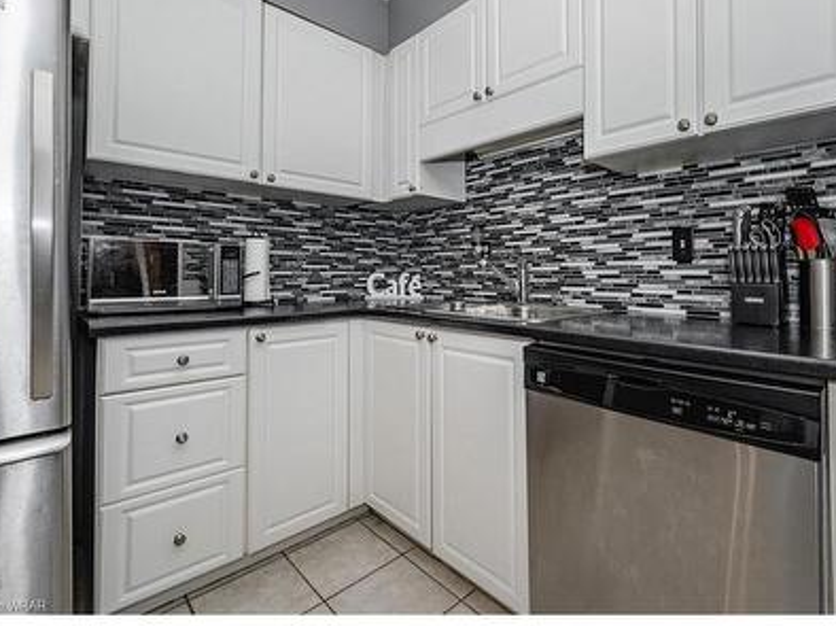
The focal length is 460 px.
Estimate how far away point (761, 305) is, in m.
1.295
